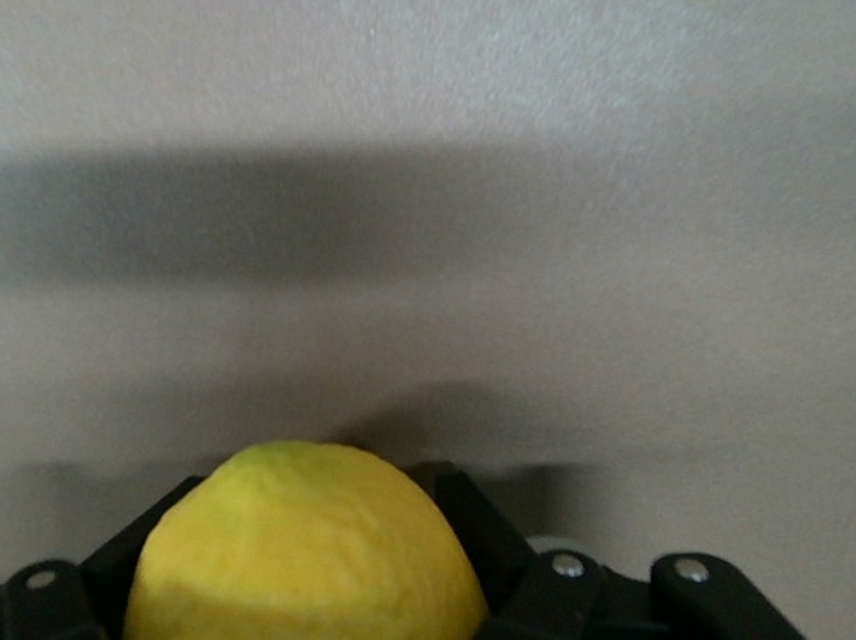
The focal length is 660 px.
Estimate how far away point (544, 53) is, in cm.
13.2
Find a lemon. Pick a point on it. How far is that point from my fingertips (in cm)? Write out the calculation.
Where the fingertips would meet: at (329, 488), depth ~ 16.4 cm
Lemon: at (306, 552), depth ~ 10.3 cm
Ahead = object depth - fingertip depth = 10.3 - 16.4 = -6.1 cm
Right of the fingertips ~ 0.0 cm
Down from the fingertips ~ -1.2 cm
Distance = sqrt(ahead**2 + right**2 + down**2) = sqrt((-6.1)**2 + 0.0**2 + (-1.2)**2) = 6.2 cm
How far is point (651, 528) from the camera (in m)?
0.151
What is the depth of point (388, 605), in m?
0.099
